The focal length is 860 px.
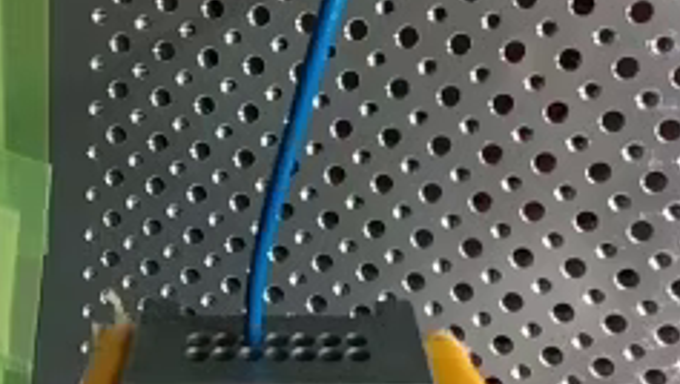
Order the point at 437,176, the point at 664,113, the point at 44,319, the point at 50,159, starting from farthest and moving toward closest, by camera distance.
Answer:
the point at 44,319
the point at 50,159
the point at 437,176
the point at 664,113

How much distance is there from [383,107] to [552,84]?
0.06 m

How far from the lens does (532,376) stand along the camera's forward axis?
1.215 ft

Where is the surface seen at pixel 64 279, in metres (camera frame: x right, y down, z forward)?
(-0.132, 0.042, 0.405)

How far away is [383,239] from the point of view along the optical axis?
367 millimetres

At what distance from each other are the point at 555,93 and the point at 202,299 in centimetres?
17.7

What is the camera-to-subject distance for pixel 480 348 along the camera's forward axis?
372mm

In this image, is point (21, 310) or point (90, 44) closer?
point (90, 44)

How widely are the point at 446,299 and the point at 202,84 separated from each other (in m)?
0.14

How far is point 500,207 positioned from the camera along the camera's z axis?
1.159 ft

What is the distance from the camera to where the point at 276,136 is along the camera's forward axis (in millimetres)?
365

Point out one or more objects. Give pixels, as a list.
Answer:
- blue cable (305, 98)
- grey perforated connector (279, 362)

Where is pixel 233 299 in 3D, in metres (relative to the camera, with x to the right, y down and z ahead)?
(-0.048, 0.049, 0.389)

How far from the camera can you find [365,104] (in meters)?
0.35

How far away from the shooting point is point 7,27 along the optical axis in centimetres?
37.4

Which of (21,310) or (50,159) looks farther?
(21,310)

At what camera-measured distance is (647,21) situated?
12.82 inches

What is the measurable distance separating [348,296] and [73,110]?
14.8 centimetres
